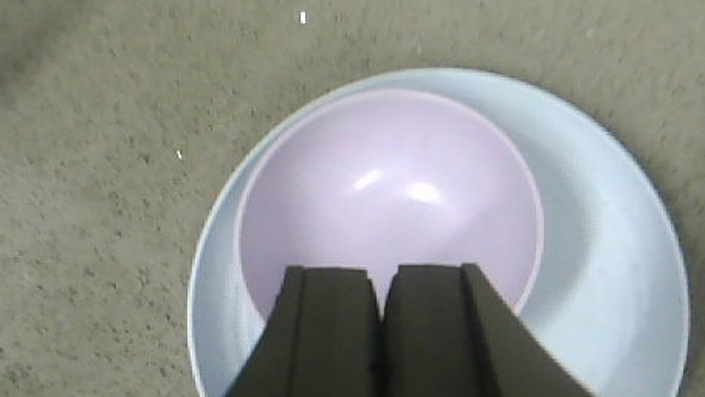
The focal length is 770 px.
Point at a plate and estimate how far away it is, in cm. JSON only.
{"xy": [606, 306], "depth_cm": 35.3}
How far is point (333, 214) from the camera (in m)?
0.382
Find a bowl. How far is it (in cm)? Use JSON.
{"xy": [389, 177], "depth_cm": 38.4}
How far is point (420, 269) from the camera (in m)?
0.119
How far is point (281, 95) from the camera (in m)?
0.445
